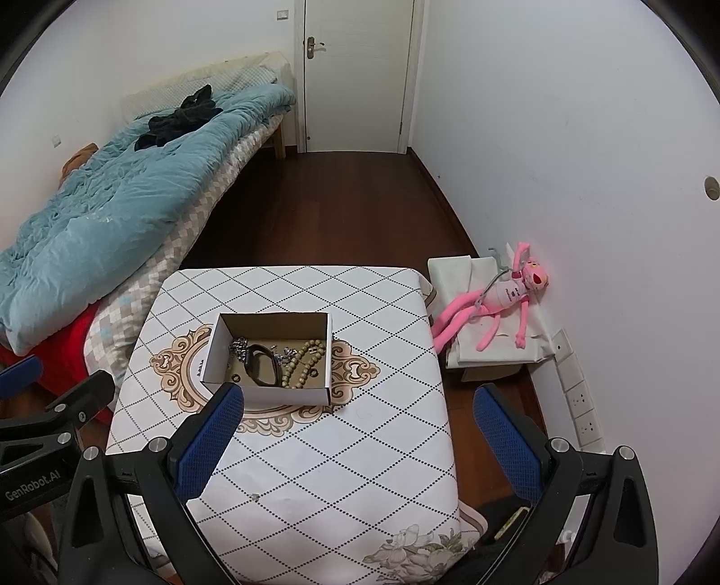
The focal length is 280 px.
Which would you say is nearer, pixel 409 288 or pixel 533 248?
pixel 409 288

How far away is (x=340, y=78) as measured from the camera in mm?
1585

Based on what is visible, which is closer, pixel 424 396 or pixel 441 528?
pixel 441 528

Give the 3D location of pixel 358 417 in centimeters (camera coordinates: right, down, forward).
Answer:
(0.1, 16.2, 37.9)

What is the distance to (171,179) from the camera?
0.59 meters

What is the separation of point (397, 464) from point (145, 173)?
0.93 metres

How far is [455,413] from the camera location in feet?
2.67

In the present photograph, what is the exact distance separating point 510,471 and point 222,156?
117.1 cm

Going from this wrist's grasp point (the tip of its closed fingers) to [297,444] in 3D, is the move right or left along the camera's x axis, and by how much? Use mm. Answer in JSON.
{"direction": "left", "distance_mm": 86}

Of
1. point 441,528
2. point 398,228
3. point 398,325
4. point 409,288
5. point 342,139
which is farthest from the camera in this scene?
point 342,139

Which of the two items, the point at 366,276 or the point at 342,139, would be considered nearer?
the point at 366,276

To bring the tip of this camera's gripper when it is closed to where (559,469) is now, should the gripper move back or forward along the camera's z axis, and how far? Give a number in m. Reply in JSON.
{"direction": "back", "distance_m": 0.077}

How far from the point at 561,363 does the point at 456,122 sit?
4.237 ft

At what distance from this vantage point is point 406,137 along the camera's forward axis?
6.666ft

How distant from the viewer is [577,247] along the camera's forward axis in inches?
22.51

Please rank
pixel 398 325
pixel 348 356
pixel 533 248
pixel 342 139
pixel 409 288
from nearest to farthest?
pixel 348 356, pixel 398 325, pixel 409 288, pixel 533 248, pixel 342 139

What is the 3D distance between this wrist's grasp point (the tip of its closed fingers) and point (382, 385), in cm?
29.9

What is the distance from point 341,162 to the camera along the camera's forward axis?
1962mm

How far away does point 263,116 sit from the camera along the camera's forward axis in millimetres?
1243

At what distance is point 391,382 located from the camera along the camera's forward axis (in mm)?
417

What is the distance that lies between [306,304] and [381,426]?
10.09 inches

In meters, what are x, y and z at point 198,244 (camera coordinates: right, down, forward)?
(-0.850, -0.328, 1.278)

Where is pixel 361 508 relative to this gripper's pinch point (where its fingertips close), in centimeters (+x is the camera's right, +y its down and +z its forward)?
(0.4, 23.1, 16.5)

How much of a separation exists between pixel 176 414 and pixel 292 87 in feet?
7.24

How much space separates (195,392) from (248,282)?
0.802 feet

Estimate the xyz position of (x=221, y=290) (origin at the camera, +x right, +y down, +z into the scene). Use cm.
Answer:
(-27.8, -3.0, 51.6)

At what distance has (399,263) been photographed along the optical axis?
4.092ft
